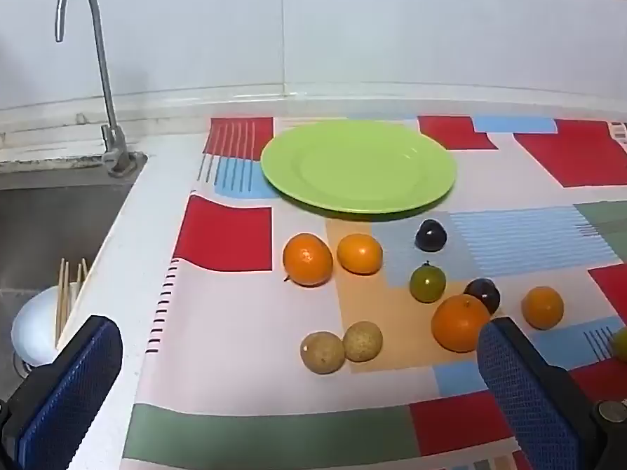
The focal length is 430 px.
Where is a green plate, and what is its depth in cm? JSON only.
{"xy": [359, 167], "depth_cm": 48.3}
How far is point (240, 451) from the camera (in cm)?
21.2
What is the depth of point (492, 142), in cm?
55.7
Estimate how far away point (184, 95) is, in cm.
57.7
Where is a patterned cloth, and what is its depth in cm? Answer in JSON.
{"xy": [340, 423], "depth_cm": 22.9}
